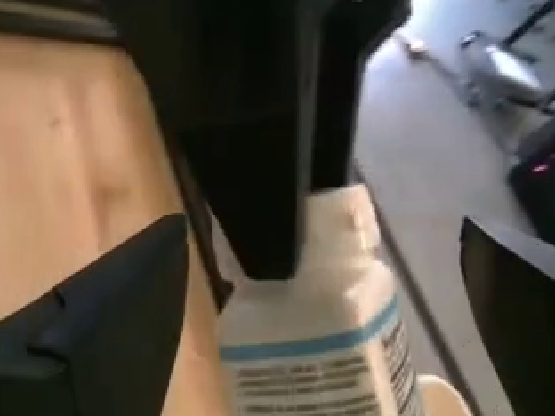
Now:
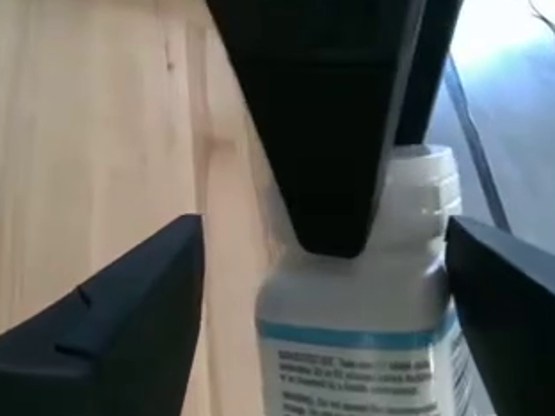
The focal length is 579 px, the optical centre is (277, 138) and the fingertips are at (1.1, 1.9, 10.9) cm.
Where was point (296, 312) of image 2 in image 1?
[250, 333]
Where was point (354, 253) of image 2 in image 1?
[289, 275]
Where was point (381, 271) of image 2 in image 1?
[315, 287]
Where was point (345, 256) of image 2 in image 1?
[282, 279]
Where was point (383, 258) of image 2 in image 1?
[315, 277]
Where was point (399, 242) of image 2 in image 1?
[327, 262]
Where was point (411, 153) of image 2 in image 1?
[330, 190]
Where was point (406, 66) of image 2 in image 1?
[308, 118]
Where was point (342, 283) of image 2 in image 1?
[284, 302]
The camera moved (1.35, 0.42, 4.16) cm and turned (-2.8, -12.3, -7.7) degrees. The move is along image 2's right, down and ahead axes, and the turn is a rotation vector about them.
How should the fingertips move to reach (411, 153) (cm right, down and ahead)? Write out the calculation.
Match in image 1: (330, 190)
Lens distortion: too large to triangulate
Depth: about 11.0 cm
Right of the camera = (x - centre x) * depth / focal length = (411 - 277) * 11.0 / 579 = 2.5 cm
Down from the camera = (y - centre y) * depth / focal length = (153 - 138) * 11.0 / 579 = 0.3 cm
Offset = (right, down, depth) - fingertips = (2.5, 0.3, 11.0) - (1.1, 1.9, 10.9) = (1.4, -1.6, 0.1) cm
Would closing now pinch that exact spot? maybe
